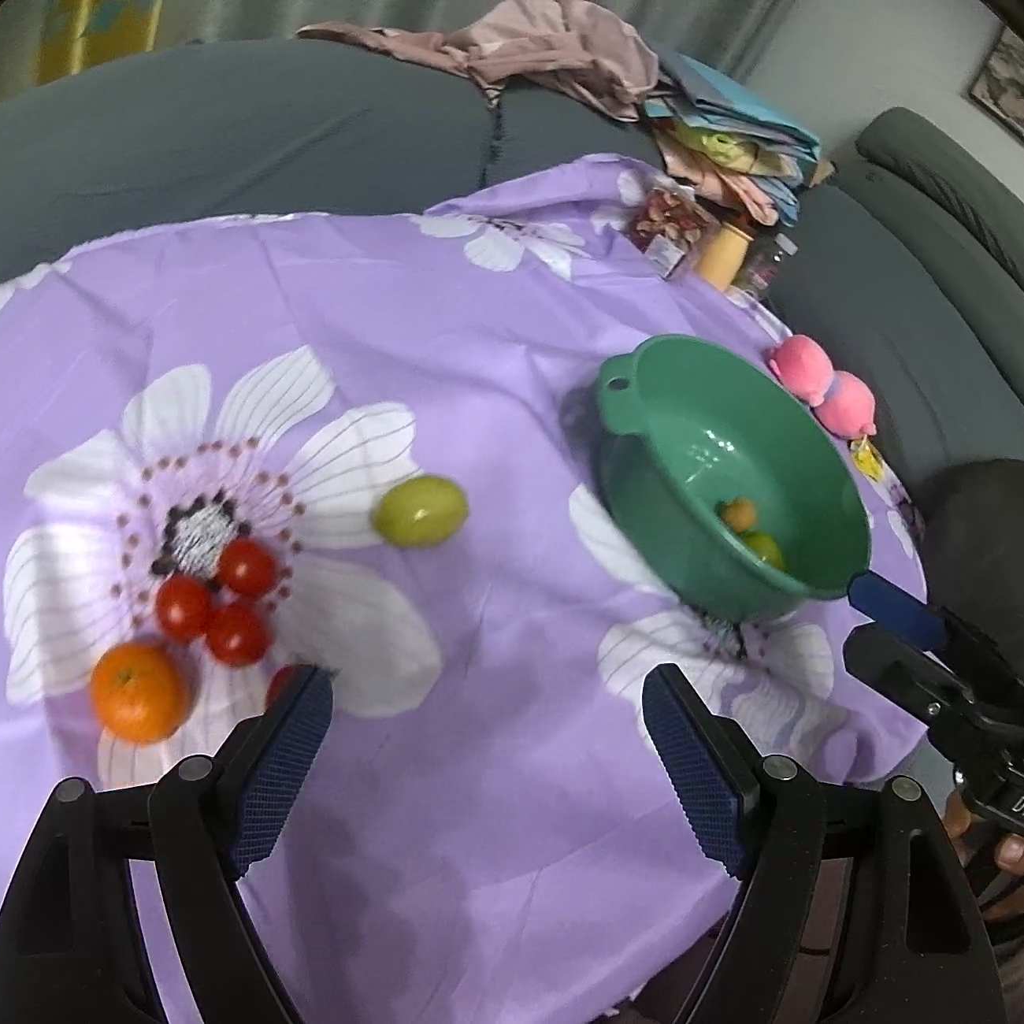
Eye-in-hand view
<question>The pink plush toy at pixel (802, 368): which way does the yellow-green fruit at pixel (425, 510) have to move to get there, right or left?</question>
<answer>Right</answer>
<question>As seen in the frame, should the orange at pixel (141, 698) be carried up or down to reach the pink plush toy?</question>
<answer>Up</answer>
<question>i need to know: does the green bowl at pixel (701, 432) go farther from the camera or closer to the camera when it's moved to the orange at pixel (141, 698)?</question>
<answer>Closer</answer>
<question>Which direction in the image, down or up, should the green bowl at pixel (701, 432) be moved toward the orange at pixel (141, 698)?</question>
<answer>Down</answer>
